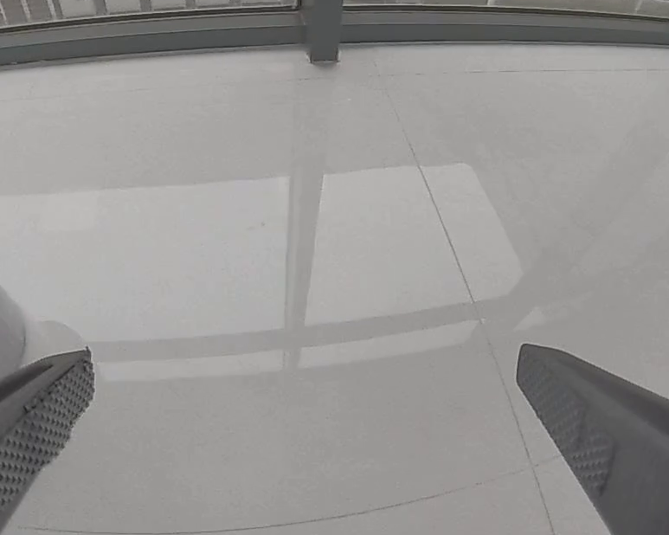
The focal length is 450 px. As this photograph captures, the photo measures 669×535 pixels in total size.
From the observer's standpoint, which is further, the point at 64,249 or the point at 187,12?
the point at 187,12

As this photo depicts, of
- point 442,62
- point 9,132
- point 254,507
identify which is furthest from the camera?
point 442,62

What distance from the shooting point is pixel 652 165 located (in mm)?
834

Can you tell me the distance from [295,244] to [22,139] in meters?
0.565

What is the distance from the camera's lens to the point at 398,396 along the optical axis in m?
0.584

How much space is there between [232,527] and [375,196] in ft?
1.675

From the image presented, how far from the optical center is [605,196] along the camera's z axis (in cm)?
78.2

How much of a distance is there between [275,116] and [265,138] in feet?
0.208

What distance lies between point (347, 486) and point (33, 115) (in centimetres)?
84.3

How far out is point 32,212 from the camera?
0.646 metres

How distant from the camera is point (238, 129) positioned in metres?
0.780

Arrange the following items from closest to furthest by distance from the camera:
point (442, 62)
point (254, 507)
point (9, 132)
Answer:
point (254, 507)
point (9, 132)
point (442, 62)

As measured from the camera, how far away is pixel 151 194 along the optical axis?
69.3cm

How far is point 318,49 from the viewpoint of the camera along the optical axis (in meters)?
0.863

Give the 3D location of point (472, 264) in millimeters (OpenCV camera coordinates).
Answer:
(212, 1, 687)

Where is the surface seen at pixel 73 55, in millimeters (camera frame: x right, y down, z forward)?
(-588, -443, 823)

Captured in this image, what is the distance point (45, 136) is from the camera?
72.2cm

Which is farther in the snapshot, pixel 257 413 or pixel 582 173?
pixel 582 173

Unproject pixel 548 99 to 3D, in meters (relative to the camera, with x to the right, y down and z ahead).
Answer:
(0.490, -0.353, 0.909)

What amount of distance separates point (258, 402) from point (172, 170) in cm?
40.5

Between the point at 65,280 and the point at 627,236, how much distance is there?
92.6 centimetres

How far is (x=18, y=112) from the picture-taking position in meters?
0.740

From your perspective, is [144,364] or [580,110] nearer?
[144,364]
